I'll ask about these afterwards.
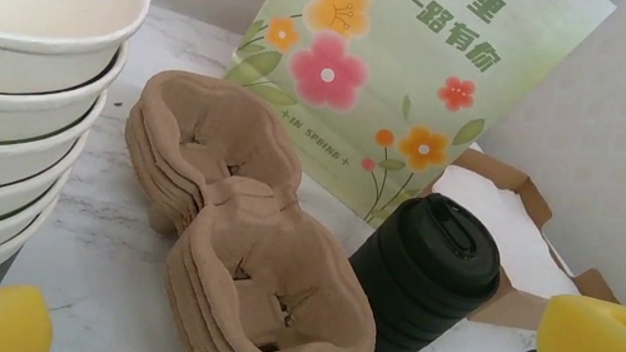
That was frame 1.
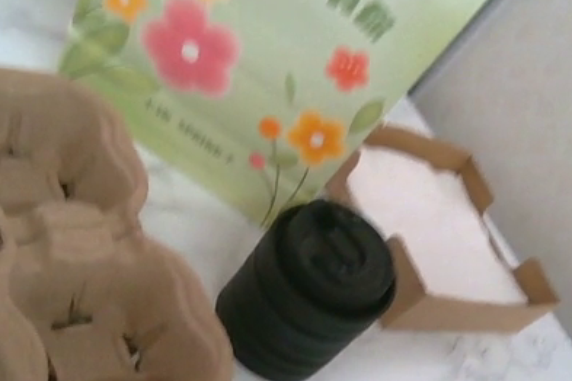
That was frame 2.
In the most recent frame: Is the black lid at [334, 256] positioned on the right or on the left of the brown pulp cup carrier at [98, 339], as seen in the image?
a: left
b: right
b
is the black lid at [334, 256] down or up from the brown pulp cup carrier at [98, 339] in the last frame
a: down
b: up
b
